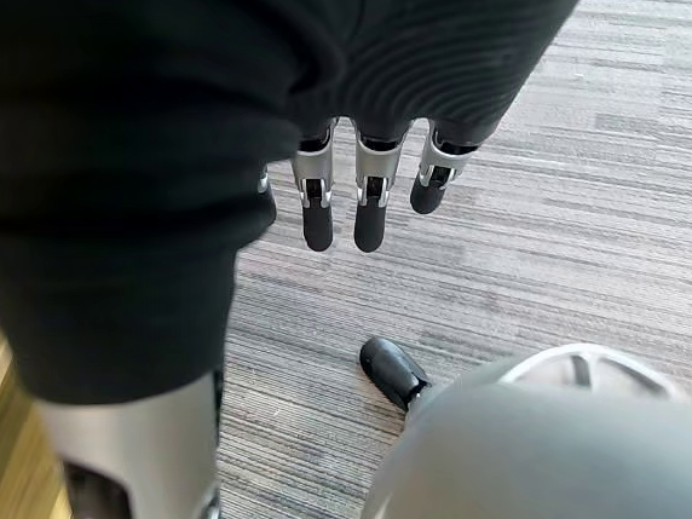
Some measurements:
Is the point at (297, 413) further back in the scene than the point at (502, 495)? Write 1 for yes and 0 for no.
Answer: 1
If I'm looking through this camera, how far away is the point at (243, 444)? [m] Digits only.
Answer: 0.573
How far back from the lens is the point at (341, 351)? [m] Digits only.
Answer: 0.587
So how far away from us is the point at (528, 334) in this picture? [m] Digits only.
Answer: 0.546
